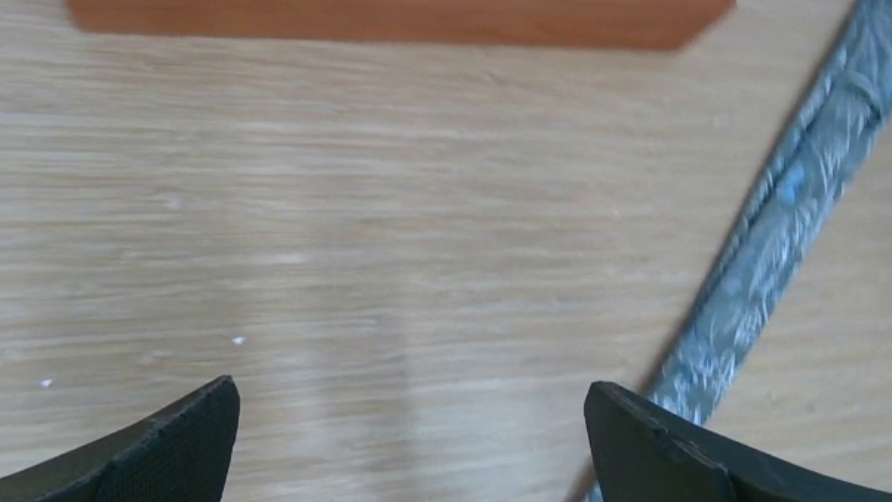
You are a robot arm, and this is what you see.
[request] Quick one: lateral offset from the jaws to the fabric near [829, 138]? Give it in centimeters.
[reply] Right by 27.5 centimeters
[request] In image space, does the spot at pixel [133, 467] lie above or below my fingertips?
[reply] Below
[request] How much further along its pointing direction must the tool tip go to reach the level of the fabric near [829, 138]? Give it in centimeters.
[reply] 26.1 centimeters
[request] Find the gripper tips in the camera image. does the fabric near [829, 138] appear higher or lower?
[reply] Higher
